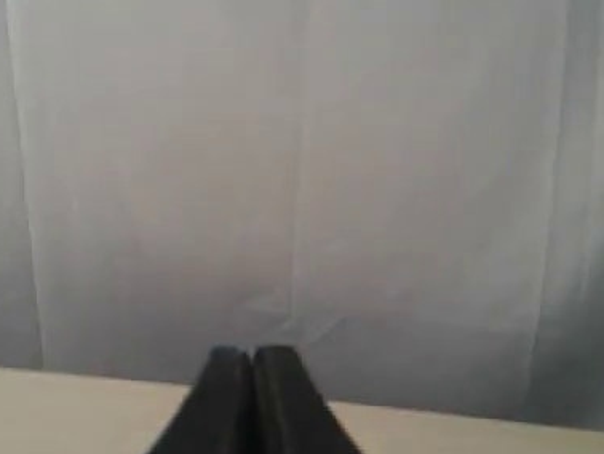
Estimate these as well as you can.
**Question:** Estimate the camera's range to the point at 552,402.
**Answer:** 78 cm

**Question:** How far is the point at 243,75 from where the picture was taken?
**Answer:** 64 cm

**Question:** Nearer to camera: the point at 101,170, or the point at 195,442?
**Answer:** The point at 195,442

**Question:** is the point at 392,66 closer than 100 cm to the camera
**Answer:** Yep

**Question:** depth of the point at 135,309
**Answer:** 75 cm

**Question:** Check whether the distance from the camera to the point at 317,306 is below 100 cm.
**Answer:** Yep

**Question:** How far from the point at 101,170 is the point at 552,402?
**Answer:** 48 cm

